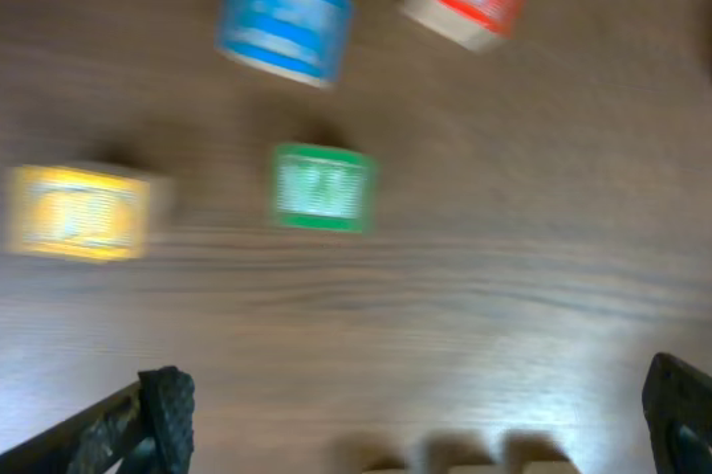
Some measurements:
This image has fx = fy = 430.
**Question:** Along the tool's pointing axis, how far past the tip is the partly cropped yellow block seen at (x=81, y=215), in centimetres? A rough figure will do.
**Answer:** 7 cm from the fingertips.

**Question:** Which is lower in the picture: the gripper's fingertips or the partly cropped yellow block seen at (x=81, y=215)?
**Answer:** The gripper's fingertips are lower in the picture.

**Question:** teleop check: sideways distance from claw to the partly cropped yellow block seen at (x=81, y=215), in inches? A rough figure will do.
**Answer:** Should be 4 in left.

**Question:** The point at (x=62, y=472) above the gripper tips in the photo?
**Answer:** No.

